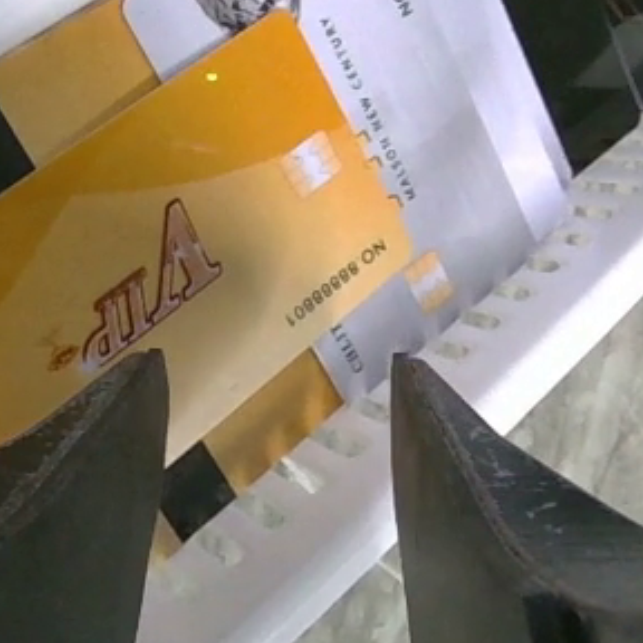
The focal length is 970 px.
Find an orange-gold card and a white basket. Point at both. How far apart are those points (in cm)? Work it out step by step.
Orange-gold card: at (193, 242), depth ≈ 16.3 cm
White basket: at (291, 545), depth ≈ 16.2 cm
Difference in the image plane ≈ 5.4 cm
Depth difference = 16.3 - 16.2 = 0.1 cm
Distance = sqrt(difference in the image plane^2 + depth difference^2) = sqrt(5.4^2 + 0.1^2) = 5.4 cm
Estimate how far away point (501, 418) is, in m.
0.171
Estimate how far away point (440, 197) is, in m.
0.192
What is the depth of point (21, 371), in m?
0.150
